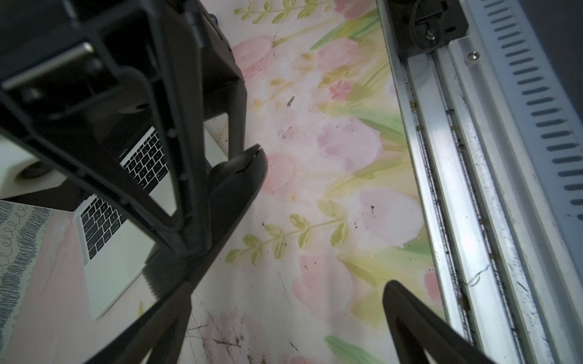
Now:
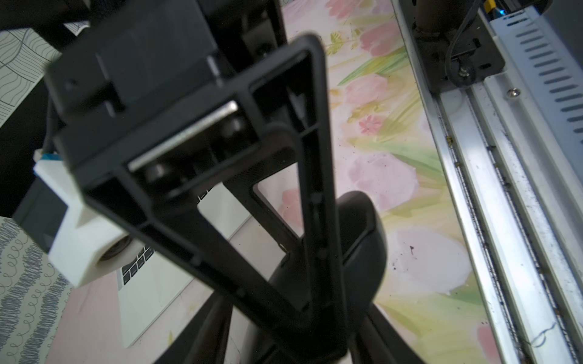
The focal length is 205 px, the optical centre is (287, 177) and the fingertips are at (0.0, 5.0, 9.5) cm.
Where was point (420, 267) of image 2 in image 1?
[379, 224]
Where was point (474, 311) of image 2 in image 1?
[423, 260]
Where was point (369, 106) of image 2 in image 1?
[339, 71]
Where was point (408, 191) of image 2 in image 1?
[372, 154]
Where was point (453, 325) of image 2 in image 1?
[405, 274]
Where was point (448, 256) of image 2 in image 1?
[404, 213]
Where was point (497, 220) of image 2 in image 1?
[449, 178]
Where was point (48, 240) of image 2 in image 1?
out of view
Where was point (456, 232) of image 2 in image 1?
[412, 191]
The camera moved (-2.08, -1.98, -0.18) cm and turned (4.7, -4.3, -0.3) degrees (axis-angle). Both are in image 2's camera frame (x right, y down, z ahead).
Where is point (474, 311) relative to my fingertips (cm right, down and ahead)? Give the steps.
Same point in image 1: (423, 260)
Lens distortion: small, but non-square pixels can throw off triangulation
Estimated depth ≈ 17.7 cm
Right of the camera ≈ 16.2 cm
Down from the camera ≈ 10.9 cm
Offset = (right, down, depth) - fingertips = (16.2, 10.9, 17.7) - (0.0, 5.0, 9.5) = (16.2, 5.9, 8.2) cm
Would the fingertips close on that exact spot? no
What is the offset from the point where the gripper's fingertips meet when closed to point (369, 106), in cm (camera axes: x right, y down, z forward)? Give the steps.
Same point in image 1: (339, 71)
Lens distortion: small, but non-square pixels can throw off triangulation
Estimated depth ≈ 29.2 cm
Right of the camera ≈ 11.6 cm
Down from the camera ≈ -9.4 cm
Offset = (right, down, depth) - fingertips = (11.6, -9.4, 29.2) - (0.0, 5.0, 9.5) = (11.6, -14.4, 19.7) cm
Would the fingertips close on that exact spot? no
